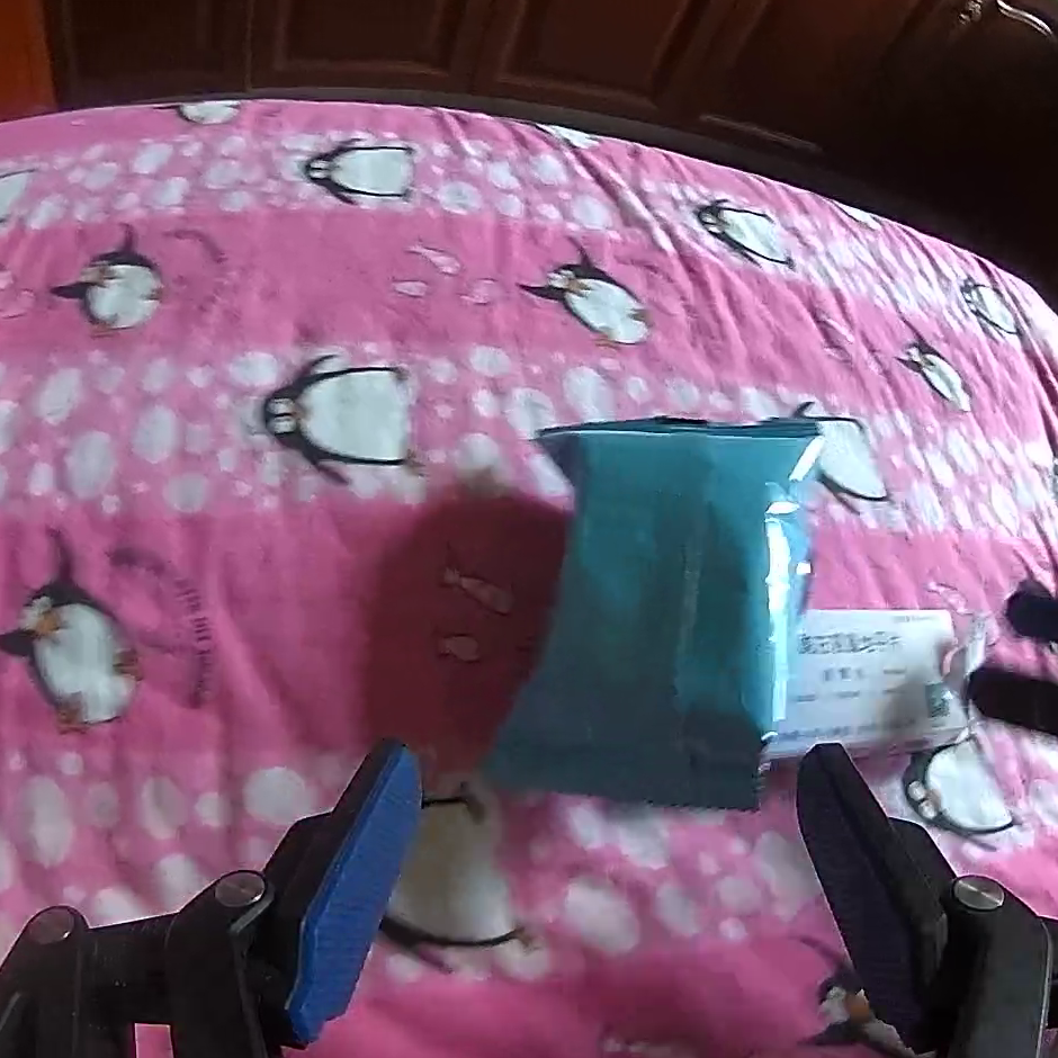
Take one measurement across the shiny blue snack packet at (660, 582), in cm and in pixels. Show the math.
Physical size ~ 10.2 cm
Opposite edges: (625, 800), (686, 421)
Size in the image = sqrt((686 - 625)**2 + (800 - 421)**2) = 384 px
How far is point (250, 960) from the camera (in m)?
0.065
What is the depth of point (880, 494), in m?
0.277
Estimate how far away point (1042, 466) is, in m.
0.335
